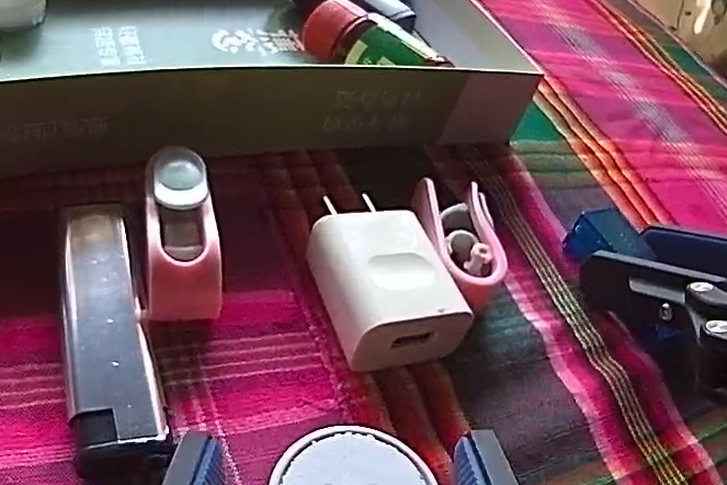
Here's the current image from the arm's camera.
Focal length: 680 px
Poking the red cap @ 332,17 so it drifts away from the pink clip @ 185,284: left or right side, as the camera sees it?
Answer:
left
Which of the pink clip or the red cap @ 332,17 would a wiper moving upward from the image's bottom border reach sooner?
Answer:
the pink clip
To approach the red cap @ 332,17 from the side facing the pink clip, do I come in from the right or left, in the camera view?
Answer:
left
With two side-by-side cameras at this spot, which would have the bigger pixel offset between views: the red cap @ 332,17 or the white wall charger?
Answer:
the white wall charger
